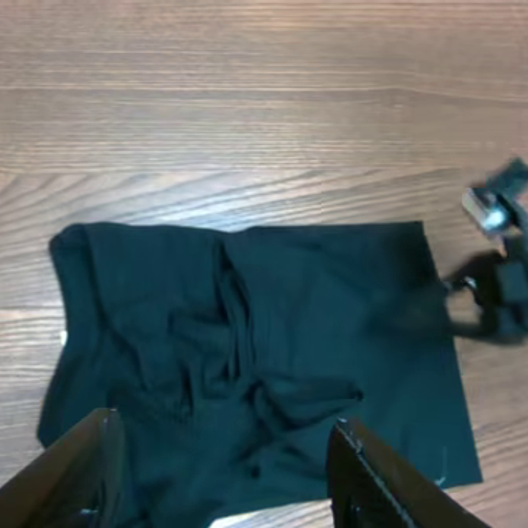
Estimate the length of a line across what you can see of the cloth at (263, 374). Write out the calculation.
True size ≈ 39.6 cm
Edges: (54, 375), (458, 374)
Size in pixels = √((458 - 54)² + (375 - 374)²) = 404 px
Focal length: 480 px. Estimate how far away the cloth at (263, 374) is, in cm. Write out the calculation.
Depth = focal length · true size / size in pixels = 480 · 39.6 / 404 = 47.0 cm
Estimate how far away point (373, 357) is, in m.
0.475
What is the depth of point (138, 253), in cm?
43.9
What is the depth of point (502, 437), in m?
0.491
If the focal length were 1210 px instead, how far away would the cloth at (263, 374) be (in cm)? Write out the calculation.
Depth = focal length · true size / size in pixels = 1210 · 39.6 / 404 = 118.6 cm
